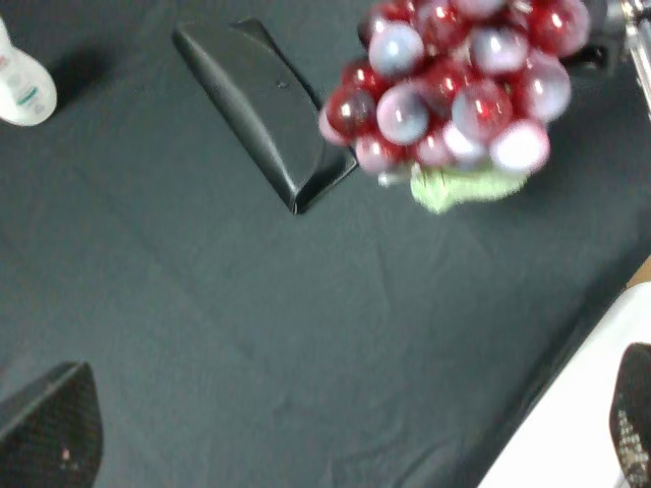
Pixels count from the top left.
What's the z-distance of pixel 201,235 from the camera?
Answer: Approx. 19.0 inches.
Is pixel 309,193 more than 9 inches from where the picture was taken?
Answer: Yes.
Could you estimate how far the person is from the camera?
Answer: Not found.
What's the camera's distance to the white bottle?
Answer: Approx. 17.7 inches.
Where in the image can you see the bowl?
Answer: Bowl not found.
